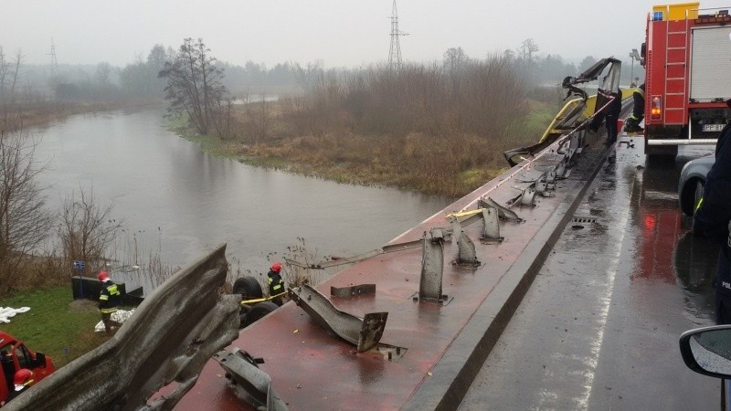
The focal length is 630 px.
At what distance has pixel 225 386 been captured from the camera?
3.91 metres

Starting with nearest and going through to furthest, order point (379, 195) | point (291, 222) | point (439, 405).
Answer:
point (439, 405)
point (291, 222)
point (379, 195)

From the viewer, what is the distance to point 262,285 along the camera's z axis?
622 inches

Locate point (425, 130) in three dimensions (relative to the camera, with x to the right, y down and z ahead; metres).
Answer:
(3.68, -4.64, 39.00)

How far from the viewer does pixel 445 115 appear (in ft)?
125

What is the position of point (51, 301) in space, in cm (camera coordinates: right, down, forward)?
(-775, 238, 1565)

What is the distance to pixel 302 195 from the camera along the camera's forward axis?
92.2 feet

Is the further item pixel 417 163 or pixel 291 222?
pixel 417 163

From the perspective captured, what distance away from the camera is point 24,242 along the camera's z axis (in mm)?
19000

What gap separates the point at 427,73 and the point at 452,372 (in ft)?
138

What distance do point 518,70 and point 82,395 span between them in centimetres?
4798

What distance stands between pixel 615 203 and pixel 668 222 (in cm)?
118

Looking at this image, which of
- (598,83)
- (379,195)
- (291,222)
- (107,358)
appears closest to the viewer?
(107,358)

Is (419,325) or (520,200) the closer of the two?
(419,325)

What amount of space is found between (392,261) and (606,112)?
359 inches

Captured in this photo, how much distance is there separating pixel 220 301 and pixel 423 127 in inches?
1449

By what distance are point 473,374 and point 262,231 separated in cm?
1792

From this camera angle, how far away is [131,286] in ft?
50.2

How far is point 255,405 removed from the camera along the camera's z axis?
3637 millimetres

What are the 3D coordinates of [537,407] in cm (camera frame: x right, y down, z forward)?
(109, 128, 400)

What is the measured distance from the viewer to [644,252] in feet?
23.4

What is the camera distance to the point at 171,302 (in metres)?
2.66

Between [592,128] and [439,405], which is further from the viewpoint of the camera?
[592,128]
